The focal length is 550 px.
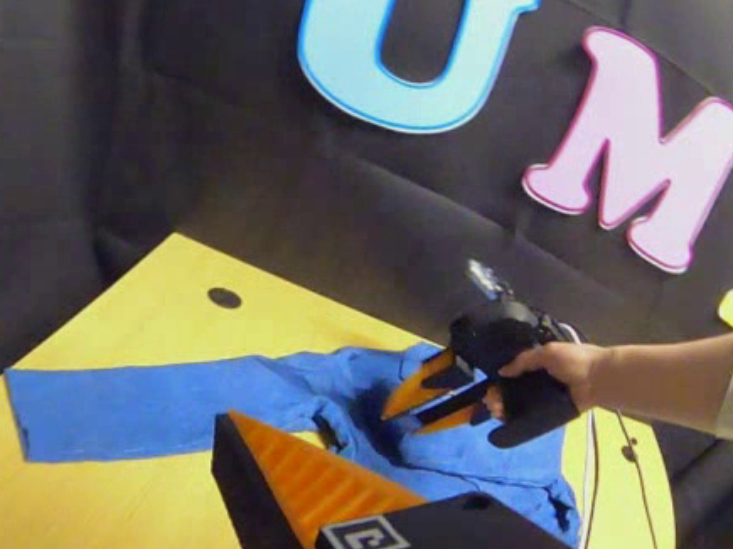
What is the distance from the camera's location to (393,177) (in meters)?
0.769

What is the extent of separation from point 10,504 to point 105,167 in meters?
0.625

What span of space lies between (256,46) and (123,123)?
0.255m

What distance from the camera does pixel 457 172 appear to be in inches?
30.03

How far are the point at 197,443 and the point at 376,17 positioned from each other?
1.996 feet

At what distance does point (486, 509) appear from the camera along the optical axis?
101 millimetres

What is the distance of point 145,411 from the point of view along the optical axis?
0.486m

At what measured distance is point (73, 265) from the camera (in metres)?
0.865

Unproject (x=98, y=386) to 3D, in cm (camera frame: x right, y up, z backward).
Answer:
(-25.5, -13.4, -48.0)

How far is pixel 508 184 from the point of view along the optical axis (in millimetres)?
768

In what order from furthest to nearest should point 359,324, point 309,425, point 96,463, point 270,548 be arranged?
point 359,324 > point 309,425 > point 96,463 > point 270,548

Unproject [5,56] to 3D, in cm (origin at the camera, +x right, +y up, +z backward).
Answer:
(-46.0, 34.3, -54.7)

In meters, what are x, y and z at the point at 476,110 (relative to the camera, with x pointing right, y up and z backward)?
(0.168, 0.236, -0.710)

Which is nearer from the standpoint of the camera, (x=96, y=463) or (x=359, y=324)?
(x=96, y=463)

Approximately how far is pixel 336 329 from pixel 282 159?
0.951 feet

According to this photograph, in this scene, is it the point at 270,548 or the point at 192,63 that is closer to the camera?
the point at 270,548

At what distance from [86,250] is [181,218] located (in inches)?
8.81

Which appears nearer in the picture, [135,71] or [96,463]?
[96,463]

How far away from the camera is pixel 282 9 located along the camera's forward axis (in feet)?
2.105

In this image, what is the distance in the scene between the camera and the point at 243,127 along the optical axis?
73.4 cm

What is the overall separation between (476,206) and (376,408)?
1.121ft

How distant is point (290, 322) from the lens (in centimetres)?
76.4

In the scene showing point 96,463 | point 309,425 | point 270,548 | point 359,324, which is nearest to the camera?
point 270,548
